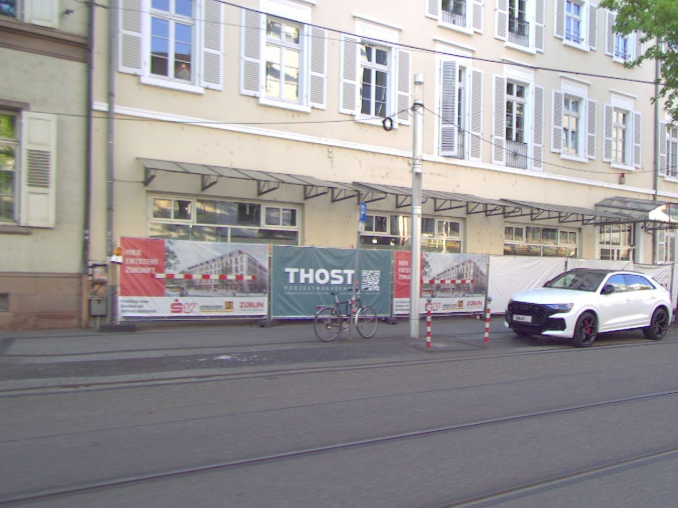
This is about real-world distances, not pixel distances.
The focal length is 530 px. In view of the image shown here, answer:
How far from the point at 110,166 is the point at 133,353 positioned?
522cm

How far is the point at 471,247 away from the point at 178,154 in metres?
9.34

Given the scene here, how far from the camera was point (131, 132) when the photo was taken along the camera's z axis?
12.8 meters

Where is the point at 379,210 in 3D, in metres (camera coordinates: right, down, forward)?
(1.24, -1.27, 15.81)

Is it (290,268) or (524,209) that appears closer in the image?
(290,268)

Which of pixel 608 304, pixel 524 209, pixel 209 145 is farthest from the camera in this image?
pixel 524 209

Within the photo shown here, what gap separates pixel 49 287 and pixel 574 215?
1697 centimetres

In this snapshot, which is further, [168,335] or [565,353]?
[168,335]

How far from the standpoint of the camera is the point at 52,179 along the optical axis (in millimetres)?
12099

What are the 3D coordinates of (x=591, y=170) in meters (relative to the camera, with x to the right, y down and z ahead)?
(9.74, -3.09, 19.72)

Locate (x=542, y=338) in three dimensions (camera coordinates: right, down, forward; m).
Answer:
(4.80, 1.91, 12.01)

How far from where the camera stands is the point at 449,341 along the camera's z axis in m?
11.0

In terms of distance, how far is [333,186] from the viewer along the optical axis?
49.1 ft

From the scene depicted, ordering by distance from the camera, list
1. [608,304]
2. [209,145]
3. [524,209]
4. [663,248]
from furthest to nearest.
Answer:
[663,248] → [524,209] → [209,145] → [608,304]

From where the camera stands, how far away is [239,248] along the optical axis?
1329cm

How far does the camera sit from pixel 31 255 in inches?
468

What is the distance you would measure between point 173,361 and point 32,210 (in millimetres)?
5683

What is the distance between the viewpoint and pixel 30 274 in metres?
11.8

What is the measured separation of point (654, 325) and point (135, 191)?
43.6 feet

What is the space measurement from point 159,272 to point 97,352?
3.53 metres

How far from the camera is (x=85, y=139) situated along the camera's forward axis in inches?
483

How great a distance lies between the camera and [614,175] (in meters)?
20.3
